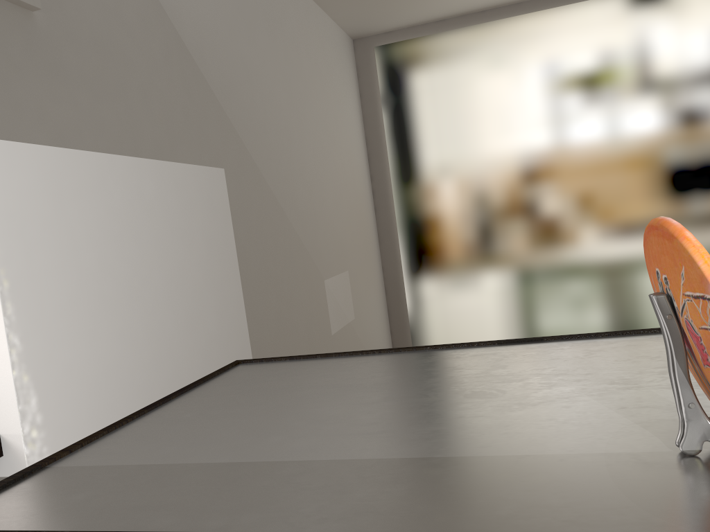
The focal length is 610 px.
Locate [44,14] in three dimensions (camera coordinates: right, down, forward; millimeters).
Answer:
(-757, -614, 1497)

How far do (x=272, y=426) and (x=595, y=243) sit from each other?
3.85 meters

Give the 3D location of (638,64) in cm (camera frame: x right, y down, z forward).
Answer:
(184, -131, 398)

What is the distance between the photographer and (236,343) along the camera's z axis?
2252 millimetres

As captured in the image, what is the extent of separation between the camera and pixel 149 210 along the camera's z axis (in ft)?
5.99

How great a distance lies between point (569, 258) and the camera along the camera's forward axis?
4.20 meters

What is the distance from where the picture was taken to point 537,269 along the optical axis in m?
4.26

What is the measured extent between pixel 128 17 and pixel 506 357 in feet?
5.11

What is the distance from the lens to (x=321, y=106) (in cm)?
358

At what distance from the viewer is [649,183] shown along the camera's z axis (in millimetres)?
4026

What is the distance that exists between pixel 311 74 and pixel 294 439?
3085 mm

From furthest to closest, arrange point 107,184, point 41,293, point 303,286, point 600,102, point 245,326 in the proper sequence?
point 600,102
point 303,286
point 245,326
point 107,184
point 41,293

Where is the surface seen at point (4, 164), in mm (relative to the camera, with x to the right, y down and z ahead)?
(-759, -220, 1331)

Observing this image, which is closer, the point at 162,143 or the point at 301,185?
the point at 162,143

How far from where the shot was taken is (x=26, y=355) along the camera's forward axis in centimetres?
133

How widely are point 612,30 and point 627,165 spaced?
2.90 feet

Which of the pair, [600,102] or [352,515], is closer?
[352,515]

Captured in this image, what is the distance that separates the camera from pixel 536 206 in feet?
13.9

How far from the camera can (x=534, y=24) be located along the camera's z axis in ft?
13.6

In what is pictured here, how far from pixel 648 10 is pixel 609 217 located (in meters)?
1.34

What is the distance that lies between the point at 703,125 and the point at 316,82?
2.47 m

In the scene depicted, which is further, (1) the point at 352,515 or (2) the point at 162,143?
(2) the point at 162,143

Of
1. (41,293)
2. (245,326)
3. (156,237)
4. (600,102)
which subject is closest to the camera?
(41,293)
